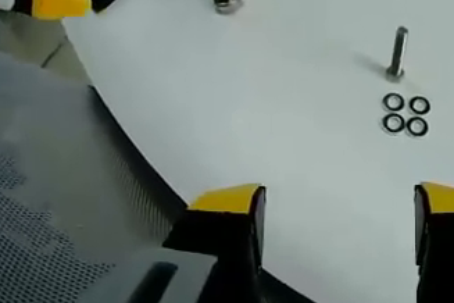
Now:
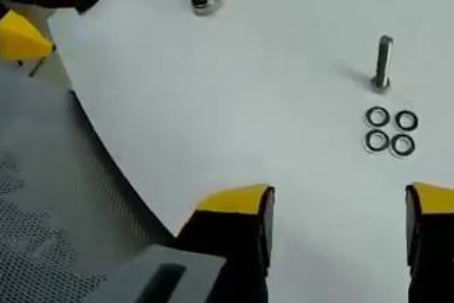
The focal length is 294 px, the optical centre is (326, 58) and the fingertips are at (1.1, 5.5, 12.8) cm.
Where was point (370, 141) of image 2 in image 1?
[387, 123]
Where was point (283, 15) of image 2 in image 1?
[302, 13]
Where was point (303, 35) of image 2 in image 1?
[321, 30]
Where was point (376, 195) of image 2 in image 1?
[393, 172]
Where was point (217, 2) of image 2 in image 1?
[238, 1]
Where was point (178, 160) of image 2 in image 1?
[203, 146]
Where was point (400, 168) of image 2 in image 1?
[414, 147]
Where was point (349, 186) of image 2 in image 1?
[368, 165]
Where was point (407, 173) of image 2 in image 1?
[420, 152]
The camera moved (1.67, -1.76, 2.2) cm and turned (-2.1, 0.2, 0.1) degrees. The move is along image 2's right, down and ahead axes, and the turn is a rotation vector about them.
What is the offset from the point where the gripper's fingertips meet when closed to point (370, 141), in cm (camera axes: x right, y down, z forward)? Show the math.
Match in image 1: (387, 123)
Lens distortion: small
Without the rotation = (387, 123) rotated by (2.1, -0.2, -0.1) degrees = (386, 112)
Shift in y = 112 - 141 = -29 px
Pixels from centre = 112 - 58 = 54 px
Depth = (focal length * move down - pixels from centre * move ahead) / shift = (294 * (-1.76) - 54 * 2.2) / (-29) = (-517.44 - 118.8) / (-29) = -636.24 / (-29) = 21.9 cm
Right of the camera ≈ 3.4 cm
Down from the camera ≈ 6.4 cm
Offset = (right, down, depth) - fingertips = (3.4, 6.4, 21.9) - (1.1, 5.5, 12.8) = (2.3, 0.9, 9.1) cm
Between the fingers? no
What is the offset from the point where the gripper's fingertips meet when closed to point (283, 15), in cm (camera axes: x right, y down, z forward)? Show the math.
Match in image 1: (302, 13)
Lens distortion: small
Without the rotation = (302, 13) rotated by (2.1, -0.2, -0.1) degrees = (301, 2)
Shift in x = 301 - 283 = 18 px
Pixels from centre = 301 - 326 = -25 px
Depth = (focal length * move right - pixels from centre * move ahead) / shift = (294 * 1.67 - (-25) * 2.2) / 18 = (490.98 - (-55)) / 18 = 545.98 / 18 = 30.3 cm
Right of the camera = (x - centre x) * depth / focal length = (283 - 326) * 30.3 / 294 = -4.4 cm
Down from the camera = (y - centre y) * depth / focal length = (15 - 58) * 30.3 / 294 = -4.4 cm
Offset = (right, down, depth) - fingertips = (-4.4, -4.4, 30.3) - (1.1, 5.5, 12.8) = (-5.5, -9.9, 17.5) cm
Between the fingers? no
